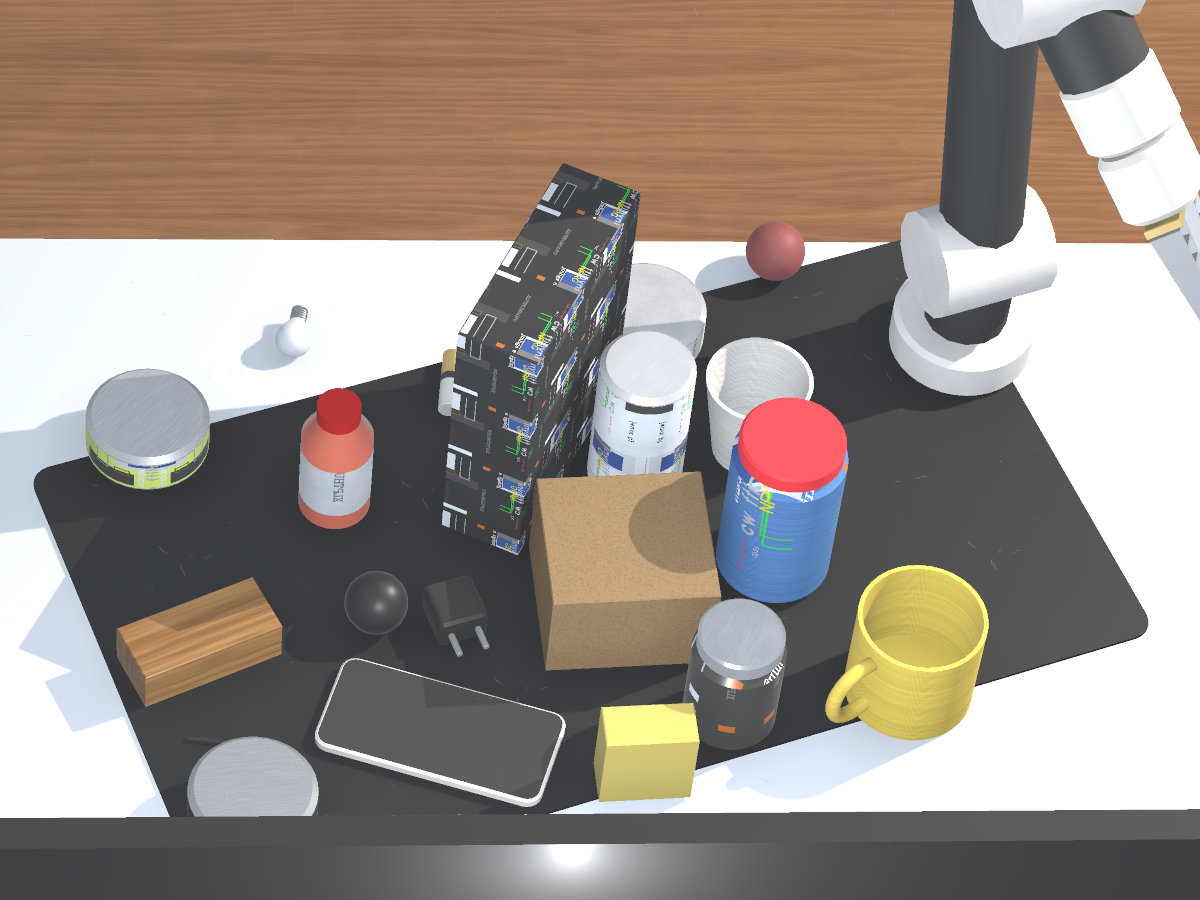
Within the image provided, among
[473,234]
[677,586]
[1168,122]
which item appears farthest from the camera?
[473,234]

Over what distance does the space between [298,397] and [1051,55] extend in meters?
0.696

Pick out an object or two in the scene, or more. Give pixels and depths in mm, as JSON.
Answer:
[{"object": "bottle", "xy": [336, 461], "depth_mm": 3174}, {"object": "ball", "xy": [775, 250], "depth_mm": 3368}]

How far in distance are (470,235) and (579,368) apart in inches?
47.72

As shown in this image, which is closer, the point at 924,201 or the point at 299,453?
the point at 299,453

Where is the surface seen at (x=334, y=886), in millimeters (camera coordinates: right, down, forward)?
(-147, 241, 2607)

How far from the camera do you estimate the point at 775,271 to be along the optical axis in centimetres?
337.4

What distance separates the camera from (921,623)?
319.6cm

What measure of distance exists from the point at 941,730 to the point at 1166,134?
500mm

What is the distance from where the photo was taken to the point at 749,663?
3070mm

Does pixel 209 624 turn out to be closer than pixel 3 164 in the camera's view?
Yes

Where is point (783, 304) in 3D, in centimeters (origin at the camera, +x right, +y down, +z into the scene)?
(13.2, -10.5, 338.7)

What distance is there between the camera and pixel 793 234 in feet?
11.075

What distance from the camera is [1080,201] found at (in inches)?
176.17

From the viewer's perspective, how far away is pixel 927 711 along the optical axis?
3134mm

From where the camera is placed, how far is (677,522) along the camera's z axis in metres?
3.161

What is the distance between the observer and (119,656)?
123.78 inches

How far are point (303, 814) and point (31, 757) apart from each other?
0.193 meters
